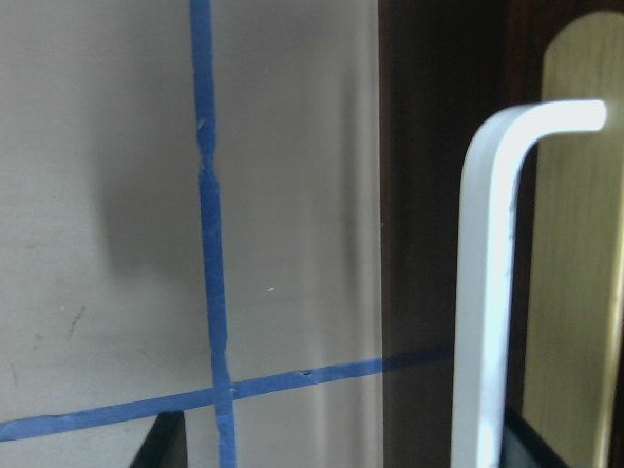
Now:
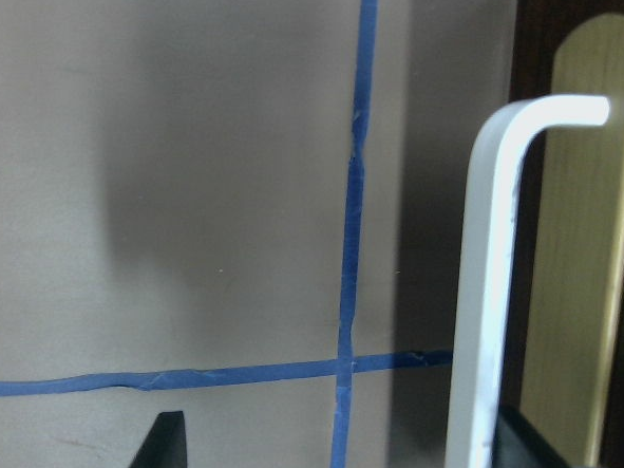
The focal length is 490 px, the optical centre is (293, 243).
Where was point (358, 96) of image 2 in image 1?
[200, 103]
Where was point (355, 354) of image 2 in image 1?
[233, 380]
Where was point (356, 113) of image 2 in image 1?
[200, 122]
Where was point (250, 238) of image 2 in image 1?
[92, 269]
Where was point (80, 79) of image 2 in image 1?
out of view
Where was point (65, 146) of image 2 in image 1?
out of view
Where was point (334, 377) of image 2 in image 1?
[212, 407]
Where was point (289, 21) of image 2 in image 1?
[105, 27]
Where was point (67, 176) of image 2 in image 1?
out of view
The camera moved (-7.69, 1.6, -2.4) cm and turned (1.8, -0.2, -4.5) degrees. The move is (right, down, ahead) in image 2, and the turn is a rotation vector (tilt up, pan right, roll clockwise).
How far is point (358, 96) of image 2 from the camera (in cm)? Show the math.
Same point in image 1: (200, 103)
Lens distortion: small
With the camera's turn undone = (200, 103) rotated by (-1.8, 0.2, 4.5) degrees = (213, 113)
Shift in x = 213 - 358 = -145 px
Pixels from centre = 213 - 293 = -80 px
Depth = (focal length * move right - pixels from centre * move ahead) / shift = (490 * (-7.69) - (-80) * (-2.4)) / (-145) = (-3768.1 - 192) / (-145) = -3960.1 / (-145) = 27.3 cm
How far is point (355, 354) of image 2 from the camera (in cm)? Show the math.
Same point in image 1: (233, 380)
Lens distortion: small
With the camera's turn undone = (233, 380) rotated by (-1.8, 0.2, 4.5) degrees = (223, 392)
Shift in x = 223 - 355 = -132 px
Pixels from centre = 223 - 293 = -70 px
Depth = (focal length * move right - pixels from centre * move ahead) / shift = (490 * (-7.69) - (-70) * (-2.4)) / (-132) = (-3768.1 - 168) / (-132) = -3936.1 / (-132) = 29.8 cm
